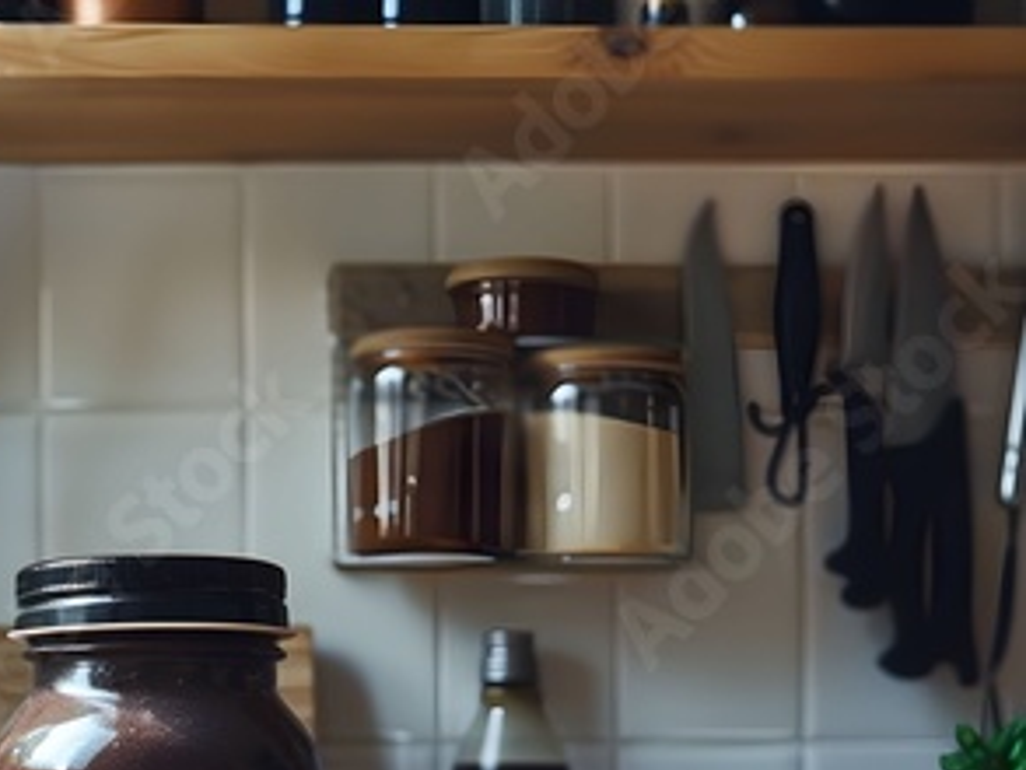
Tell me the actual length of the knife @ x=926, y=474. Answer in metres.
0.244 m

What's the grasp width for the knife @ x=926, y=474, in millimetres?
41 mm

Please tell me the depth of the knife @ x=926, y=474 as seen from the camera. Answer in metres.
1.735 m

